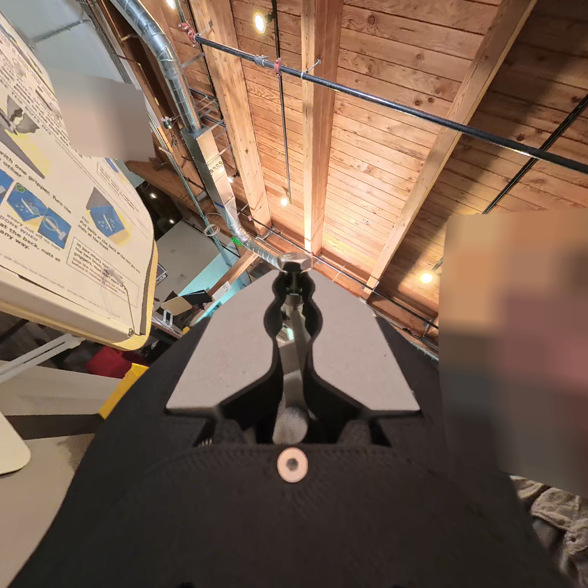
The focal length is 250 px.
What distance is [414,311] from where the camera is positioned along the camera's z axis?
421.1 cm

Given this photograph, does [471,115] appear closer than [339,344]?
No

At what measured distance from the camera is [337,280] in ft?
15.656

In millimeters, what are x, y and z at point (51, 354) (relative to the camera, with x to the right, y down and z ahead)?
(-302, 75, 307)

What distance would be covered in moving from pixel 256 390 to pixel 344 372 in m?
0.026

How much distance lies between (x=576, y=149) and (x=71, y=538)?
2816mm

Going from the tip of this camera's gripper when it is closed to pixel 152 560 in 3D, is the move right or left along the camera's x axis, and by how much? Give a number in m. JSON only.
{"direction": "left", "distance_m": 0.022}

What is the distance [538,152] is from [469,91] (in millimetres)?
586

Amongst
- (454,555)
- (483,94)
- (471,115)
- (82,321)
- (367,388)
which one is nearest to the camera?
(454,555)

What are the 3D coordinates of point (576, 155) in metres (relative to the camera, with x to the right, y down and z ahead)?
(1.991, -0.976, 1.738)

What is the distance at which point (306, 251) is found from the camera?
4.550 m

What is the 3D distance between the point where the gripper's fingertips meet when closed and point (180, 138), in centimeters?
474.2

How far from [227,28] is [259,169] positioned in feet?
5.567

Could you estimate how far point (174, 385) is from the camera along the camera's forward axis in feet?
0.226

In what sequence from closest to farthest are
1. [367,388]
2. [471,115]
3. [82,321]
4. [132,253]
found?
[367,388] < [82,321] < [132,253] < [471,115]

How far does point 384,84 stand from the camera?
7.013 ft

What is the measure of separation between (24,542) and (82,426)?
214mm

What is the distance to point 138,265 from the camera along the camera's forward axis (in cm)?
41.4

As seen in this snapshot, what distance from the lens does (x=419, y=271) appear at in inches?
139.96

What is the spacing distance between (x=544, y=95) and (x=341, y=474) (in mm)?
2658

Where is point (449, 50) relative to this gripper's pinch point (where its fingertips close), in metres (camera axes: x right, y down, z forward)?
(1.095, -1.703, 1.593)

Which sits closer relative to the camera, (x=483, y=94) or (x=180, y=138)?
(x=483, y=94)

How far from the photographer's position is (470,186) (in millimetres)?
2320

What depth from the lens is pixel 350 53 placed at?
2123 millimetres

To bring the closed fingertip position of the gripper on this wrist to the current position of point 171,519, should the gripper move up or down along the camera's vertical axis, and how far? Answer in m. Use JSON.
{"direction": "down", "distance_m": 0.049}

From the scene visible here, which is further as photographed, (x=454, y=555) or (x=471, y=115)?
(x=471, y=115)

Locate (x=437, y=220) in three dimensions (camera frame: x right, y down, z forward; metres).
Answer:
(1.630, -0.832, 2.797)
